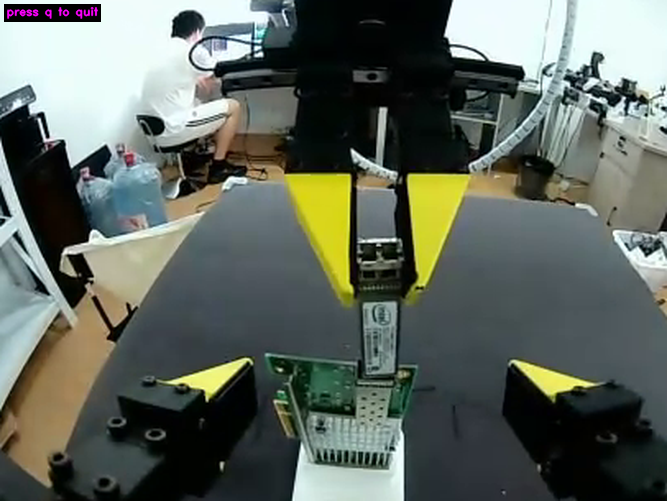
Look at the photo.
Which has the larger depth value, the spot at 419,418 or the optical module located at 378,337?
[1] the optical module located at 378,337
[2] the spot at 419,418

[2]

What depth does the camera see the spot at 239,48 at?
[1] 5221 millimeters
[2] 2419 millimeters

[2]

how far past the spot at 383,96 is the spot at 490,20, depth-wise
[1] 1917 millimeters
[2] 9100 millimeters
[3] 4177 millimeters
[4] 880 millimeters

[1]

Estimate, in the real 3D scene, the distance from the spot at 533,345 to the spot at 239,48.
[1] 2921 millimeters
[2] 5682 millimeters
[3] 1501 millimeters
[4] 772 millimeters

[1]

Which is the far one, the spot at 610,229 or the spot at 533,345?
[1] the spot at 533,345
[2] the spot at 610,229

[2]

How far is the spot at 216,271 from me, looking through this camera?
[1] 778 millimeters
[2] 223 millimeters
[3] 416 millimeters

[3]

